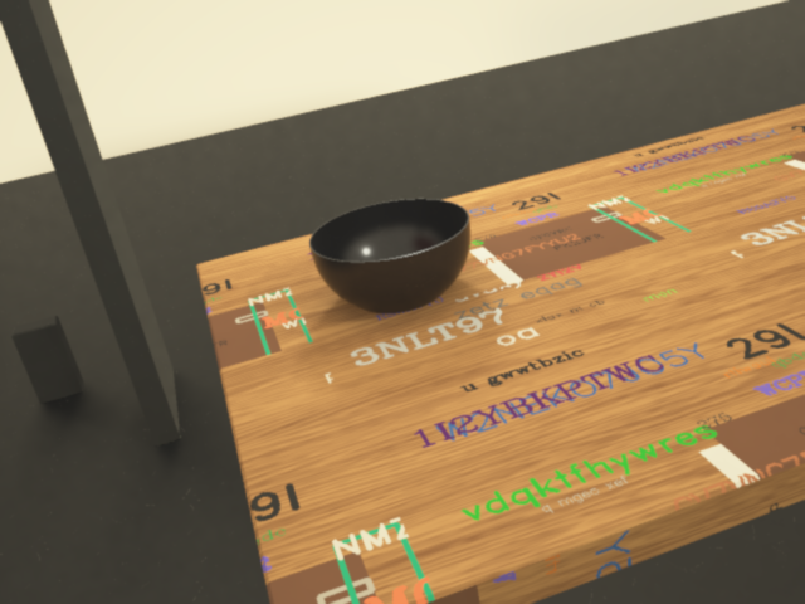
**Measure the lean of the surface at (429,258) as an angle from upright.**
3 deg

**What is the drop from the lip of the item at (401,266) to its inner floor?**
54 mm

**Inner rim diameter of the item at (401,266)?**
135 mm

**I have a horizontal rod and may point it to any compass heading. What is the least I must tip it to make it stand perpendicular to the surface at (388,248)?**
33 deg

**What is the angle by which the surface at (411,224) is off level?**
76 deg

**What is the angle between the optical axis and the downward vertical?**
64 deg

